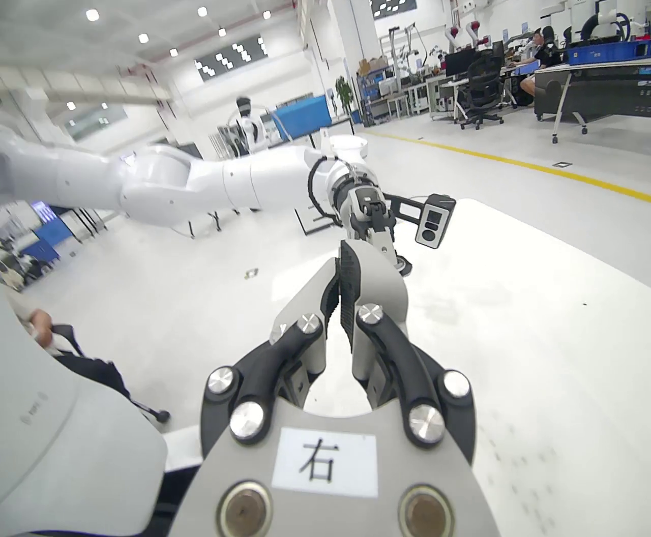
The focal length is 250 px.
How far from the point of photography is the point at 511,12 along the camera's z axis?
13.925ft

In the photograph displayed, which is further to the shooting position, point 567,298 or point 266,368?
point 567,298

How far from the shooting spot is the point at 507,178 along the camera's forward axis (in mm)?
2222

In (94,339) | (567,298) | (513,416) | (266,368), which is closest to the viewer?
(266,368)

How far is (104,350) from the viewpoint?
6.974 ft

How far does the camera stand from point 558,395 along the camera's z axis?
24.8 centimetres

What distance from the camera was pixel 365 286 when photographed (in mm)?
95

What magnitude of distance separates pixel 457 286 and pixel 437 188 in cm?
243.0

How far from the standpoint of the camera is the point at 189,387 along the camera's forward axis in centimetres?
147.5

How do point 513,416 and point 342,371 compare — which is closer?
point 513,416

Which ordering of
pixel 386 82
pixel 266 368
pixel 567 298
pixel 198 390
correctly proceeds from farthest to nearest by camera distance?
pixel 386 82, pixel 198 390, pixel 567 298, pixel 266 368

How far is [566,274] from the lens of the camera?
0.36 meters

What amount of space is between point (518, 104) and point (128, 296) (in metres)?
7.01

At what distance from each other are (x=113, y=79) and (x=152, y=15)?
1.75 m

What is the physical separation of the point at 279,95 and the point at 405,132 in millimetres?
3276

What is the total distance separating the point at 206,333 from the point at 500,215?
2004 mm

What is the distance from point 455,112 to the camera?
168.61 inches

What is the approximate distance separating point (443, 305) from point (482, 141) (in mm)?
3815

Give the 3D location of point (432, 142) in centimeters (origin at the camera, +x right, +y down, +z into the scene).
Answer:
(172.7, -195.0, 394.1)

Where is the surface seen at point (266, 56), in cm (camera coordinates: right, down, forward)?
(-149.2, -492.5, 554.2)

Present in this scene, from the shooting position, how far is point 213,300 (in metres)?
2.20

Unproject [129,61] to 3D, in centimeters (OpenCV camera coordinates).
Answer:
(-440.7, -439.8, 474.0)

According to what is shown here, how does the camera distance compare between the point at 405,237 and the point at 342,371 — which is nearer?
the point at 342,371
